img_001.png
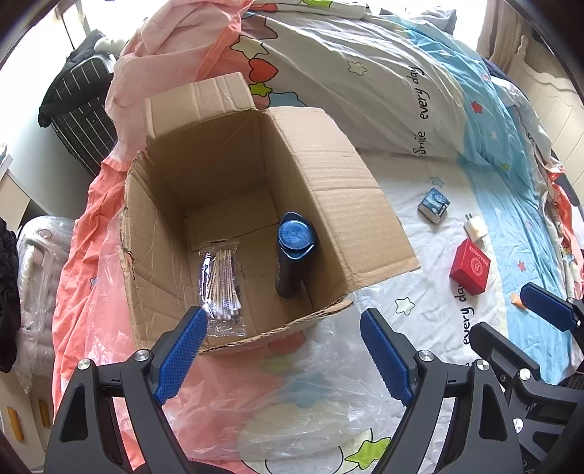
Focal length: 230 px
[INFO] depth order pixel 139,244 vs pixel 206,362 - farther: Pixel 206,362
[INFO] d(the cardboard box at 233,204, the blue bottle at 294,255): 22.0 centimetres
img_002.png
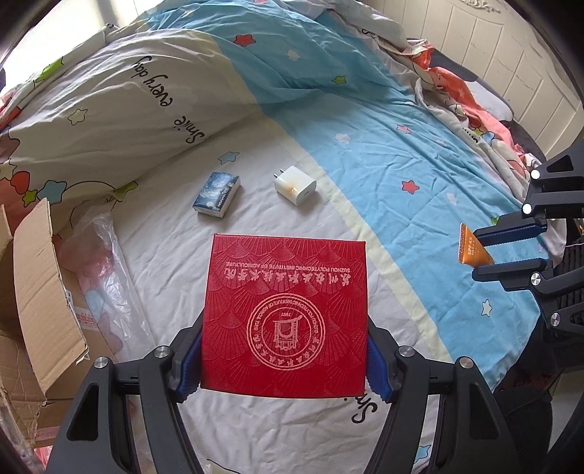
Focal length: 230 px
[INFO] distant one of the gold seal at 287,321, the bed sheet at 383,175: The bed sheet
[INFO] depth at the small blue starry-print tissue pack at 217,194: 28.6 centimetres
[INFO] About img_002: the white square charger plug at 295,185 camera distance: 28.7 centimetres
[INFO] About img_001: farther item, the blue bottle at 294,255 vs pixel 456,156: Pixel 456,156
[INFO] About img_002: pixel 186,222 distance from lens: 29.8 centimetres
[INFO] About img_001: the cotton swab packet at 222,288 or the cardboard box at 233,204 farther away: The cardboard box
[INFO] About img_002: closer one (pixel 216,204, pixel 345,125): Pixel 216,204
